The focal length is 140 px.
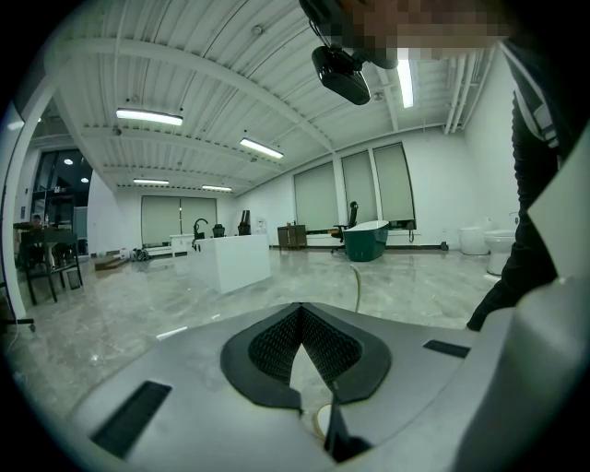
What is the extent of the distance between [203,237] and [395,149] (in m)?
4.24

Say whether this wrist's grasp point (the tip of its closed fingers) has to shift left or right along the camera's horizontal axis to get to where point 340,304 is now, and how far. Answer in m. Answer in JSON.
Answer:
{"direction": "right", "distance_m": 0.303}

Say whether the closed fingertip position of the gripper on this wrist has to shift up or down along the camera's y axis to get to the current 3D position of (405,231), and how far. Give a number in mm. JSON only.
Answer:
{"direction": "up", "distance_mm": 146}

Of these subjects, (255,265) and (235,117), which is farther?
(235,117)

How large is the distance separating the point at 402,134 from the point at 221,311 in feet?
14.95

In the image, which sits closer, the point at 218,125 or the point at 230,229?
the point at 218,125

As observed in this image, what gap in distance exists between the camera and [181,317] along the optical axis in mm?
765

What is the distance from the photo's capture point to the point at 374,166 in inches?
117.92

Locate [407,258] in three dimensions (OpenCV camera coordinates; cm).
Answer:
(178.8, 37.4, 196.2)

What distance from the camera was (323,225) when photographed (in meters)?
4.07

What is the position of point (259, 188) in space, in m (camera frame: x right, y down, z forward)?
(-1.659, -2.012, 5.623)

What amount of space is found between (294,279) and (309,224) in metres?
2.92

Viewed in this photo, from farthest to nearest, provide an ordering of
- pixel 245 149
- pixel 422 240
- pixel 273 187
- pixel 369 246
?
pixel 273 187, pixel 245 149, pixel 422 240, pixel 369 246

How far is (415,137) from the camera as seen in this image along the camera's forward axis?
2259mm

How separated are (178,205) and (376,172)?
7131 millimetres

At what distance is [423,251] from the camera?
229.0 cm

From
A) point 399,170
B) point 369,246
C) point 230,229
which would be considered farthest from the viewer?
point 230,229

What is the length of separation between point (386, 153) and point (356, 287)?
3.37 meters

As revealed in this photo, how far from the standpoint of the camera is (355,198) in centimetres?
346.5

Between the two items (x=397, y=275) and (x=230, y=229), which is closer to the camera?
(x=397, y=275)

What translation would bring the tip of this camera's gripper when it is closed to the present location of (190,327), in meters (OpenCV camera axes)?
(-0.715, 0.546, 0.568)

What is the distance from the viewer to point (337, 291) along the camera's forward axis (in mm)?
1185

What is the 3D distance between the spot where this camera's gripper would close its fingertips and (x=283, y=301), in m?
1.09

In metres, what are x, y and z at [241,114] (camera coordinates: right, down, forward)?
(-1.080, -2.312, 2.055)

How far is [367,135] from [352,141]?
405 millimetres

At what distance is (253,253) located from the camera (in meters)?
1.57

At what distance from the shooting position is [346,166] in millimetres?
3508
